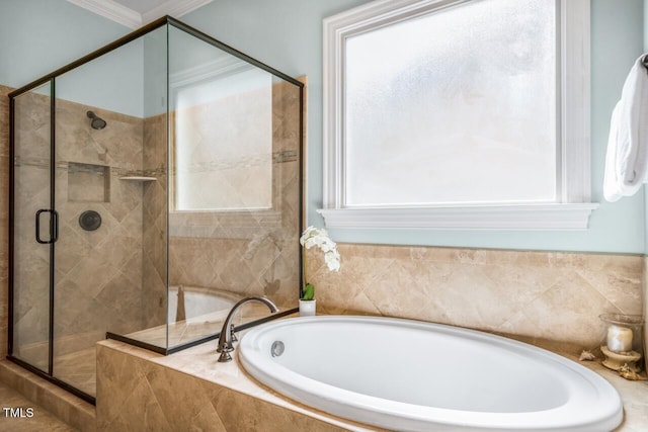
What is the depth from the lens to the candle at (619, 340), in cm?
135.4
